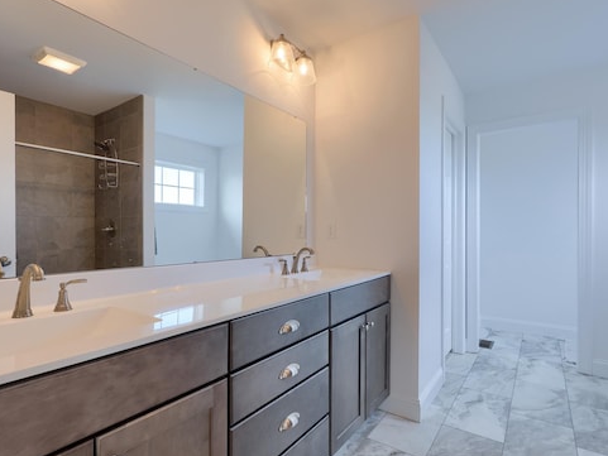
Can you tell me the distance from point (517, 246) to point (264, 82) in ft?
11.3

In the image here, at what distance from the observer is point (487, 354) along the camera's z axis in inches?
128

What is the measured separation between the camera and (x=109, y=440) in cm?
71

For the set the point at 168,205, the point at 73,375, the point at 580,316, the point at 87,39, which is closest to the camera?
the point at 73,375

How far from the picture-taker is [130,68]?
1.38 meters

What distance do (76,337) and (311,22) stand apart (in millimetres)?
2092

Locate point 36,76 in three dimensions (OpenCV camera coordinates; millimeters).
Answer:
(-900, -507, 1087)

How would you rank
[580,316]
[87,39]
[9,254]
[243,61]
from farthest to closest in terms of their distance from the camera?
[580,316]
[243,61]
[87,39]
[9,254]

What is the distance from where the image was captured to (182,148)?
159cm

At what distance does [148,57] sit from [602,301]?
11.4 ft

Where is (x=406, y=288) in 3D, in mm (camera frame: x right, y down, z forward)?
(595, 366, 2116)

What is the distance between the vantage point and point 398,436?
1.89 metres

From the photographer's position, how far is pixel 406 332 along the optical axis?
2.12 metres

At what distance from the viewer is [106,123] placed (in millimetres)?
1274

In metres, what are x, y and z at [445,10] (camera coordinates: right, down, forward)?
(0.78, -1.23, 2.11)

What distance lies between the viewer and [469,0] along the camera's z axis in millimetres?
2039

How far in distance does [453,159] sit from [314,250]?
1.72m

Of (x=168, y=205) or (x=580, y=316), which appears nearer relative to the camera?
(x=168, y=205)

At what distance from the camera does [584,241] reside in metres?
2.86

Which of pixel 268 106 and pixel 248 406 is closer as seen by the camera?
pixel 248 406

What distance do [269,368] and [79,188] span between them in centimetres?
94

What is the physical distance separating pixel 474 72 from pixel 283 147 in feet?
5.82

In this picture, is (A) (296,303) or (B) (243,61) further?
(B) (243,61)
